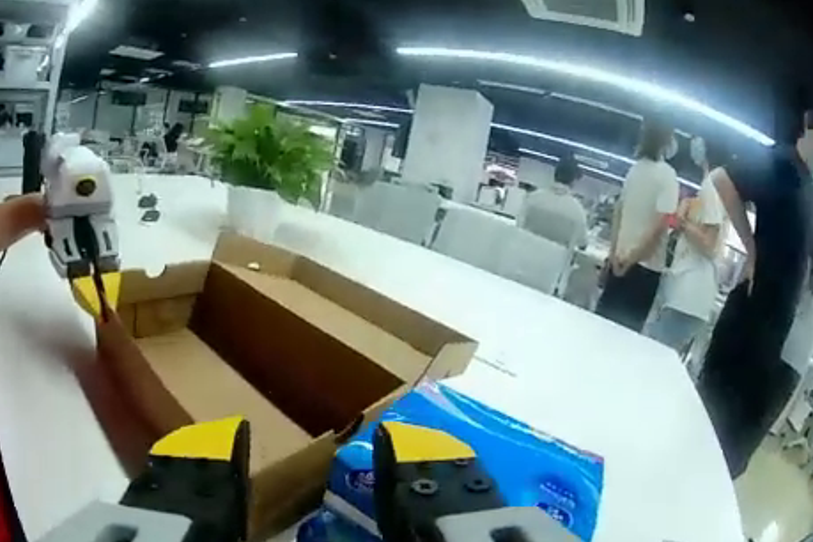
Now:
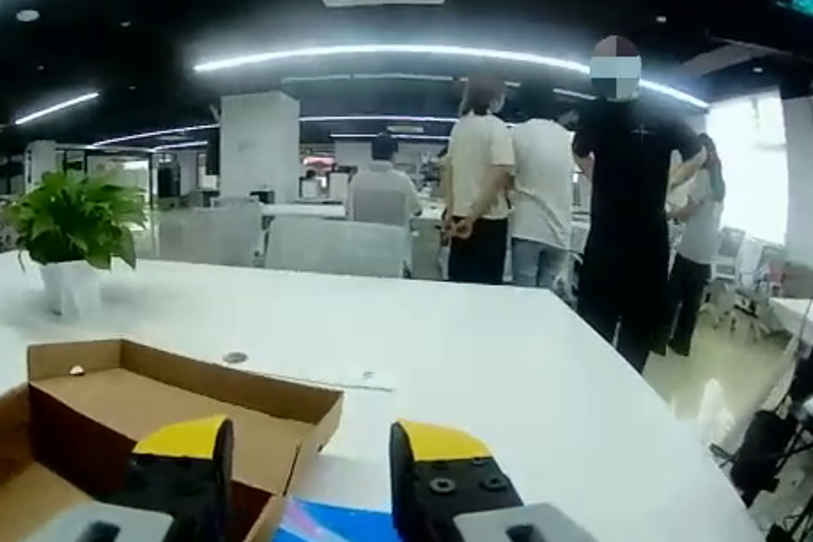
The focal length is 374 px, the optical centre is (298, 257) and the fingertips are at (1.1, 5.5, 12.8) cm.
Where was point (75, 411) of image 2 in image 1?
[255, 290]
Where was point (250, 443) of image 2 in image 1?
[392, 355]
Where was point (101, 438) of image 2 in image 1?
[269, 314]
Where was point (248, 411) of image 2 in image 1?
[393, 338]
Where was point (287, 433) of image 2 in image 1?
[422, 360]
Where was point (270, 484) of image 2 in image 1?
[405, 375]
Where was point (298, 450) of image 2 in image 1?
[428, 366]
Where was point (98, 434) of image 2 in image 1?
[271, 315]
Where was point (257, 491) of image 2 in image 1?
[393, 378]
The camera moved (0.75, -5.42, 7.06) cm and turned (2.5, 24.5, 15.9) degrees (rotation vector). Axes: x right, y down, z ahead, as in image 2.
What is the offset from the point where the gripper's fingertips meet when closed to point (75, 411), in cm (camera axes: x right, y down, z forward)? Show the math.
In image 1: (255, 290)
Lens distortion: too large to triangulate
Depth by eye ≈ 26.8 cm
Right of the camera ≈ -19.8 cm
Down from the camera ≈ 13.7 cm
Offset = (right, down, depth) - fingertips = (-19.8, 13.7, 26.8) - (1.1, 5.5, 12.8) = (-20.9, 8.2, 14.0) cm
Between the fingers? no
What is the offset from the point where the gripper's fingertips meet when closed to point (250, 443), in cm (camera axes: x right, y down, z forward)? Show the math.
In image 1: (392, 355)
Lens distortion: too large to triangulate
Depth by eye ≈ 29.2 cm
Right of the camera ≈ -4.1 cm
Down from the camera ≈ 16.1 cm
Offset = (right, down, depth) - fingertips = (-4.1, 16.1, 29.2) - (1.1, 5.5, 12.8) = (-5.2, 10.6, 16.4) cm
Between the fingers? no
